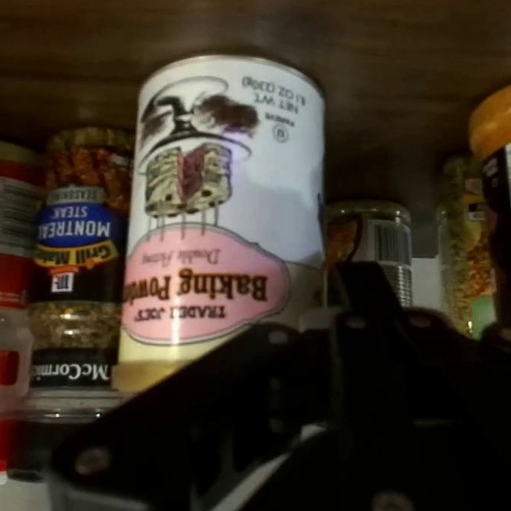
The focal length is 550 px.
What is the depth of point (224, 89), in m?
0.165
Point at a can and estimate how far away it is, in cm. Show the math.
Location: (224, 257)
Opposite edges: (130, 219), (322, 236)
Span in pixels = √((322 - 130)² + (236 - 219)²) = 193 px
Real span ≈ 5.9 cm
Depth = focal length × real span / span in pixels = 550 × 5.9 / 193 = 16.8 cm
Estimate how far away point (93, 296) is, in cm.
20.0
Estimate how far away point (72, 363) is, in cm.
19.8
